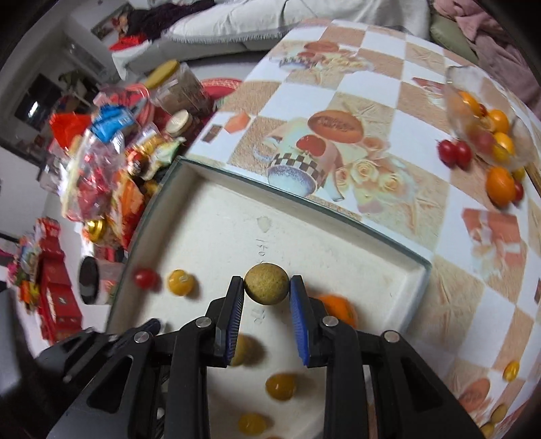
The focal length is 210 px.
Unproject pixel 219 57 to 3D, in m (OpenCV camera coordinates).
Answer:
(-0.361, -1.366, 1.193)

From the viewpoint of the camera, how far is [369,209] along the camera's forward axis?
0.14m

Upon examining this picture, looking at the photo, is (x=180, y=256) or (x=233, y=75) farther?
(x=233, y=75)

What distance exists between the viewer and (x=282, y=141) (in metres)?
0.18

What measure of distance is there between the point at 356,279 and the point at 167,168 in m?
0.39

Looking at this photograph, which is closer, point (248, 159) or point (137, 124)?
point (248, 159)

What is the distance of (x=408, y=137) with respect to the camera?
0.464 ft

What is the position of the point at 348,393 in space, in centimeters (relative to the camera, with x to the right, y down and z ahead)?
(2.3, 4.6, 4.2)

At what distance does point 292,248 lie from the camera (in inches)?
5.89

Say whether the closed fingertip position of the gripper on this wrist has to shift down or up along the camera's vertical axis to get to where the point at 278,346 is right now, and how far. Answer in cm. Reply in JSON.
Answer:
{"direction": "down", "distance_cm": 4.7}

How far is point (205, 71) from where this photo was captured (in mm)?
1189

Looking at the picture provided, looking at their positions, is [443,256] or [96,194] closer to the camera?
[443,256]

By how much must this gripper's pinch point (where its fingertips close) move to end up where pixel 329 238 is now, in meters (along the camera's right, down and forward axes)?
(0.045, -0.031, 0.014)

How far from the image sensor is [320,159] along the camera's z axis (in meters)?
0.16

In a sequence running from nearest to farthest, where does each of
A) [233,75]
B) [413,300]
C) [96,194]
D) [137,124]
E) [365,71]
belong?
[413,300] → [365,71] → [96,194] → [137,124] → [233,75]

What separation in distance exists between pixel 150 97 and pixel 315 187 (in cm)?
51.6

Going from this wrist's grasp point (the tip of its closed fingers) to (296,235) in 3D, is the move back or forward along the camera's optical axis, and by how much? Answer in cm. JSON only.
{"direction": "forward", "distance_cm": 2.2}

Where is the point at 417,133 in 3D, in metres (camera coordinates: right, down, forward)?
(0.141, -0.091, 0.139)

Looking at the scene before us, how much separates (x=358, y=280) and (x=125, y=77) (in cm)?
302.1

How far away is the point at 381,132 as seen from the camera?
0.15 metres

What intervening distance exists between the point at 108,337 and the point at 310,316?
0.17m

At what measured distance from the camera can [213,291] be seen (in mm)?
159

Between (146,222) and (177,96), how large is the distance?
0.43 meters

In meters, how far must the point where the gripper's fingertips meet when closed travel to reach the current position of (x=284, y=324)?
0.03

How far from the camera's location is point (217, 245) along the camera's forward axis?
0.17 meters

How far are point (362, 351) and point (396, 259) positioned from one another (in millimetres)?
75

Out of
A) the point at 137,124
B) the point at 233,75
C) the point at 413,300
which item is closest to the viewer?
the point at 413,300
